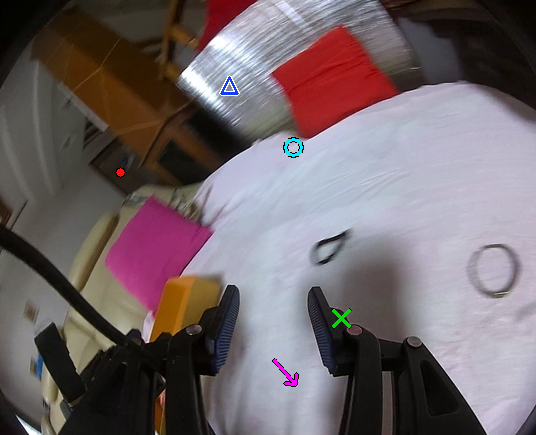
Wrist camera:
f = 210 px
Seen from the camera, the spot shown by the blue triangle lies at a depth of 0.855 metres.
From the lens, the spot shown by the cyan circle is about 0.613 metres away.
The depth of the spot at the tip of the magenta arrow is 0.177 metres.
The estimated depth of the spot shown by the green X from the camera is 0.079 metres.
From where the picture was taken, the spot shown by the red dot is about 3.772 metres away.
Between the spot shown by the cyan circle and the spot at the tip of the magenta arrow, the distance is 0.596 metres.
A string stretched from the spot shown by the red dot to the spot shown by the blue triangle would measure 4.316 metres.
